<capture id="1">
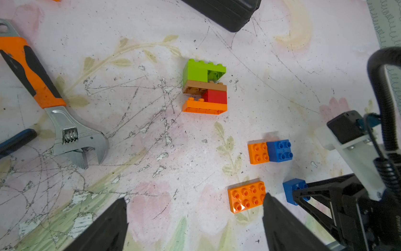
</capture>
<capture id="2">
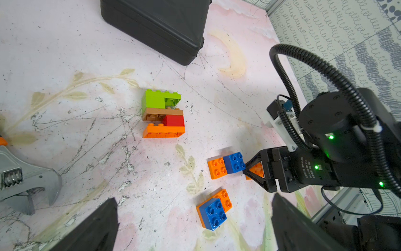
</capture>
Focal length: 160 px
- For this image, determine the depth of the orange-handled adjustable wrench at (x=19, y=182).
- around 17.1cm
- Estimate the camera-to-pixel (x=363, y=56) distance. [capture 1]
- around 44.3cm
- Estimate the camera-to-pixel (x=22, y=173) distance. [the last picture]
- around 17.3cm
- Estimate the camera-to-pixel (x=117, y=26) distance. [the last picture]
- around 28.7cm
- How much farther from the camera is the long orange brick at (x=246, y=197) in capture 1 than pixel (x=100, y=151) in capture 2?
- 3.4cm
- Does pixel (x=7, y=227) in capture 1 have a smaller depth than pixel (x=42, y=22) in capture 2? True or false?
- true
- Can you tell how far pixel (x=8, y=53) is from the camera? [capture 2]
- around 20.2cm
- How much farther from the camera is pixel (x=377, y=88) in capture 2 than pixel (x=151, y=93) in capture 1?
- 28.1cm
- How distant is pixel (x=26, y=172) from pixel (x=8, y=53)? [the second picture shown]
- around 15.6cm
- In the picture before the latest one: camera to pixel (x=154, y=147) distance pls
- around 23.2cm
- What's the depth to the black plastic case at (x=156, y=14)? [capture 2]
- around 27.2cm
